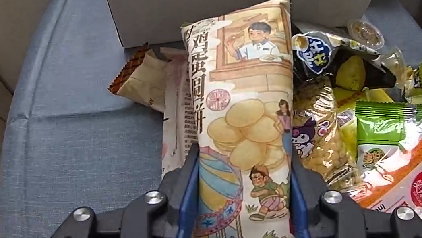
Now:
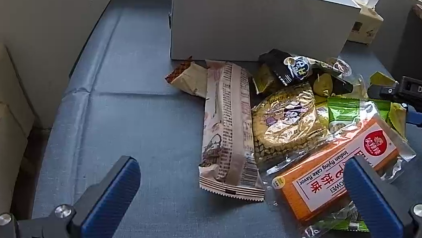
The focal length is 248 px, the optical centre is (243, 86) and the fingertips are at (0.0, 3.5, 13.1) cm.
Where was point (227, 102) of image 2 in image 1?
[192, 128]
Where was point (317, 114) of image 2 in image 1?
[339, 127]
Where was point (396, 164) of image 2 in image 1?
out of view
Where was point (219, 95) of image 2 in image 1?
[180, 115]
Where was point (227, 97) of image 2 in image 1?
[192, 118]
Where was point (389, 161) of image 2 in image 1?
out of view
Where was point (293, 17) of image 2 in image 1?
out of view
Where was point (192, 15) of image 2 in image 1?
out of view
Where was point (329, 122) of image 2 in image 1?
[358, 143]
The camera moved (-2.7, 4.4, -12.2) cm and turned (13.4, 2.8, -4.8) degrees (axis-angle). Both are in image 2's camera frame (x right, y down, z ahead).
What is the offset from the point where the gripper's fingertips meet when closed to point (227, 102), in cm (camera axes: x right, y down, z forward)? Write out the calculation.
In image 1: (192, 128)
Lens distortion: small
Corrected for the turn = (192, 128) rotated by (-13.4, -2.8, 4.8) degrees = (169, 187)
Parallax in y = 187 − 102 = 85 px
Pixels from centre = 187 − 86 = 101 px
Depth = (focal length × move down − pixels from centre × move ahead) / parallax = (248 × 4.4 − 101 × (-12.2)) / 85 = (1091.2 − (-1232.2)) / 85 = 2323.4 / 85 = 27.3 cm
Right of the camera = (x − centre x) × depth / focal length = (227 − 243) × 27.3 / 248 = -1.8 cm
Down from the camera = (y − centre y) × depth / focal length = (102 − 86) × 27.3 / 248 = 1.8 cm
From the fingertips = (right, down, depth) − fingertips = (-1.8, 1.8, 27.3) − (0.0, 3.5, 13.1) = (-1.8, -1.7, 14.2) cm
Between the fingers? no
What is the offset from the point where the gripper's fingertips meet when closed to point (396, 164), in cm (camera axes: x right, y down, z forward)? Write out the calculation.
In image 1: out of view, so can't triangulate
Depth by eye ≈ 21.5 cm
Right of the camera ≈ 16.0 cm
Down from the camera ≈ 8.2 cm
From the fingertips = (right, down, depth) − fingertips = (16.0, 8.2, 21.5) − (0.0, 3.5, 13.1) = (16.0, 4.7, 8.4) cm
Between the fingers? no
